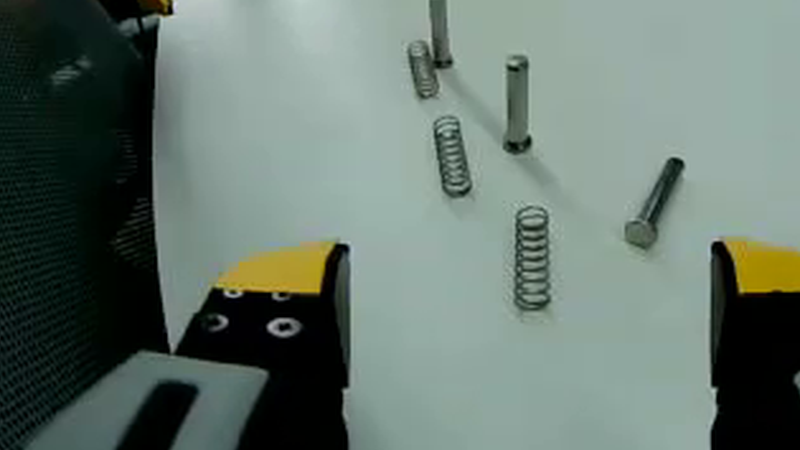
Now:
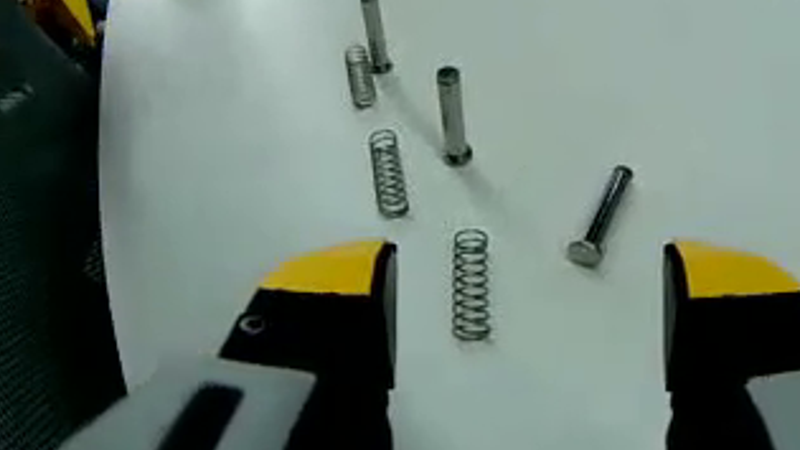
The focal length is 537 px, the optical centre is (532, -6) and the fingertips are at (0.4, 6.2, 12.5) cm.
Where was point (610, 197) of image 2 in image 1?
[664, 184]
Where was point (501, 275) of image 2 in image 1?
[559, 253]
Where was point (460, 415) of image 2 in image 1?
[515, 384]
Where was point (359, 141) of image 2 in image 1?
[422, 127]
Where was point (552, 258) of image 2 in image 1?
[607, 239]
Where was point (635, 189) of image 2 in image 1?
[686, 180]
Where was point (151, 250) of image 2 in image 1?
[202, 221]
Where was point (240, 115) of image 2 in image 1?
[299, 99]
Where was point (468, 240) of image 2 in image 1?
[530, 217]
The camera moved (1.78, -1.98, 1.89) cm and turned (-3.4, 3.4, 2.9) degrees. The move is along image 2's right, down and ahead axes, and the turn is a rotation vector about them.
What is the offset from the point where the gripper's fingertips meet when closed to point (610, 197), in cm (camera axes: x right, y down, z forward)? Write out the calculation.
Match in image 1: (664, 184)
Lens distortion: small
Without the rotation = (664, 184) rotated by (3.4, -3.4, -2.9) degrees = (637, 141)
Parallax in y = 141 - 197 = -56 px
Pixels from centre = 141 - (-6) = 147 px
Depth = (focal length · move down - pixels from centre · move ahead) / parallax = (537 · (-1.98) - 147 · 1.89) / (-56) = (-1063.26 - 277.83) / (-56) = -1341.09 / (-56) = 23.9 cm
Right of the camera ≈ 3.7 cm
Down from the camera ≈ 9.5 cm
Offset = (right, down, depth) - fingertips = (3.7, 9.5, 23.9) - (0.4, 6.2, 12.5) = (3.3, 3.3, 11.4) cm
If I closed now, would that point be between the fingertips? no
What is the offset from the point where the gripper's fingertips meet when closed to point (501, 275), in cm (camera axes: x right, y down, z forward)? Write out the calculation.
Match in image 1: (559, 253)
Lens distortion: too large to triangulate
Depth by eye ≈ 21.7 cm
Right of the camera ≈ -1.4 cm
Down from the camera ≈ 12.6 cm
Offset = (right, down, depth) - fingertips = (-1.4, 12.6, 21.7) - (0.4, 6.2, 12.5) = (-1.8, 6.4, 9.2) cm
If I closed now, would that point be between the fingertips? no
